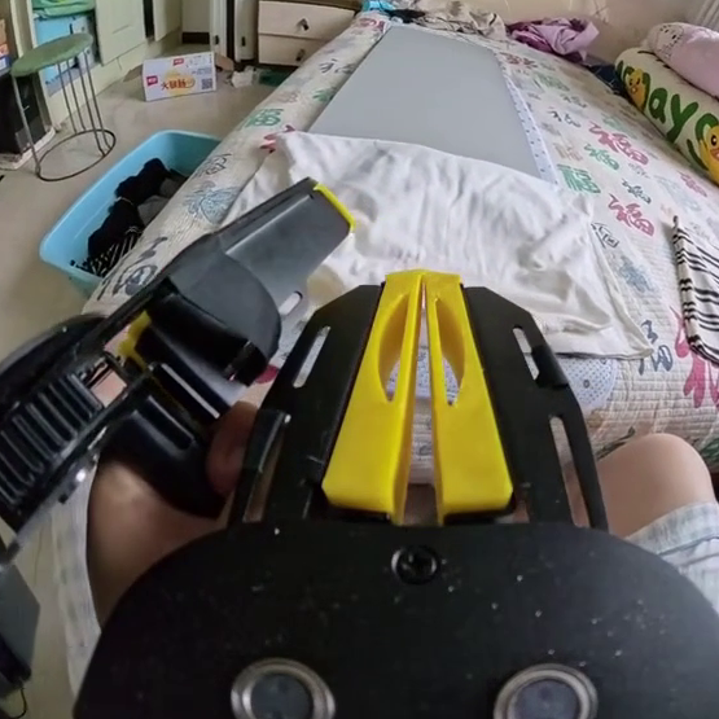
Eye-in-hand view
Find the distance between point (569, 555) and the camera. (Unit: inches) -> About 1.8 in.
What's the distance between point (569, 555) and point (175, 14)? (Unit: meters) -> About 3.049 m.
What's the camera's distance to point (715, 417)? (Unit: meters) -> About 0.401 m.
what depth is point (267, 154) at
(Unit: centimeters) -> About 51.8 cm.
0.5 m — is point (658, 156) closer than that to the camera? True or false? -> False.
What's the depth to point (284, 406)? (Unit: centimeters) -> About 8.2 cm.
